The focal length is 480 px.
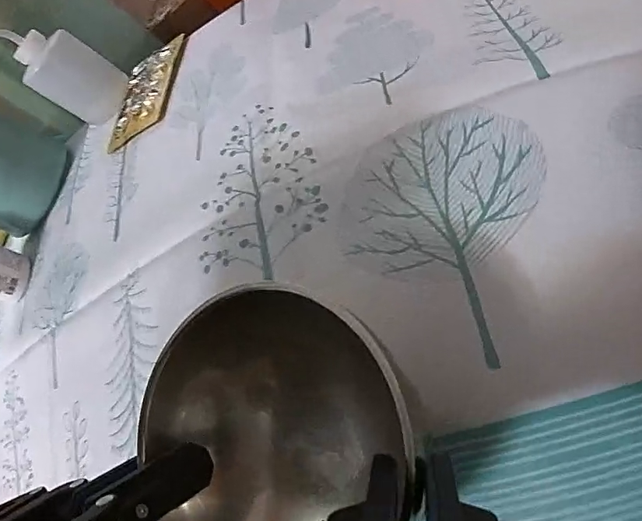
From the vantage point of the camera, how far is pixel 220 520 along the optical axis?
0.493 ft

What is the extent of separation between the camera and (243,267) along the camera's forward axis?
0.825 feet

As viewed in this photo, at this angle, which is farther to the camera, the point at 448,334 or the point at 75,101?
the point at 75,101

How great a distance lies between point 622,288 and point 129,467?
0.197 metres

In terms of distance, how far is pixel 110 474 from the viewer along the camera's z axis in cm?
15.3

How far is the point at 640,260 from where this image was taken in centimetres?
14.9

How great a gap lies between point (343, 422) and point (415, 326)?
0.203 ft

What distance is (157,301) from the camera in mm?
283

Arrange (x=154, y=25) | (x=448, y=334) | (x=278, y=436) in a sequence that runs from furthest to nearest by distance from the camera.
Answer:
(x=154, y=25) → (x=448, y=334) → (x=278, y=436)

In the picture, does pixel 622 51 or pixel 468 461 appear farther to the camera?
pixel 622 51

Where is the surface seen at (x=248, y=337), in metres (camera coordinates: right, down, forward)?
(-0.025, 0.026, 0.161)

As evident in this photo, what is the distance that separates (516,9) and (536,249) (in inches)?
5.90

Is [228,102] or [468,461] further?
[228,102]

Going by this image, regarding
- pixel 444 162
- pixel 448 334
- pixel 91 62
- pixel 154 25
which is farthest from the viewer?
pixel 154 25

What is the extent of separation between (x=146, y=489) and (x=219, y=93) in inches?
10.88

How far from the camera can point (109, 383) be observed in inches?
11.29

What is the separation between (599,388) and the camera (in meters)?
0.141

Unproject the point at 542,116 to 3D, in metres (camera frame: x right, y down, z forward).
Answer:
(0.096, -0.069, 0.192)

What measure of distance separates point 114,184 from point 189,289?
6.41 inches

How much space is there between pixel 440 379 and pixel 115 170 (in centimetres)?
32.9

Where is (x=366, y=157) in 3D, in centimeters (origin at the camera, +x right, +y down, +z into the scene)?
(2.2, -5.2, 23.4)

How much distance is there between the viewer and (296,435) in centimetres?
15.3

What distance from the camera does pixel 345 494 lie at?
0.135 metres
